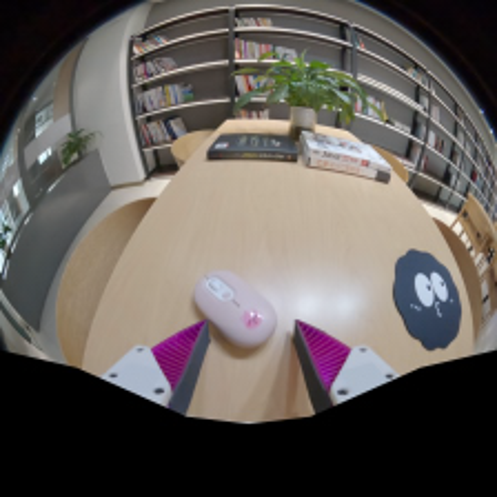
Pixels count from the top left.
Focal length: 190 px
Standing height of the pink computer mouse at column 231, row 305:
0.035 metres
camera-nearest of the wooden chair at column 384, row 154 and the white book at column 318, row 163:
the white book
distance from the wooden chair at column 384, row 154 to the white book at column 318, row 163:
0.653 metres
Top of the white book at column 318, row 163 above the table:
0.028 metres
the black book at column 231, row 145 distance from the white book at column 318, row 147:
0.238 metres
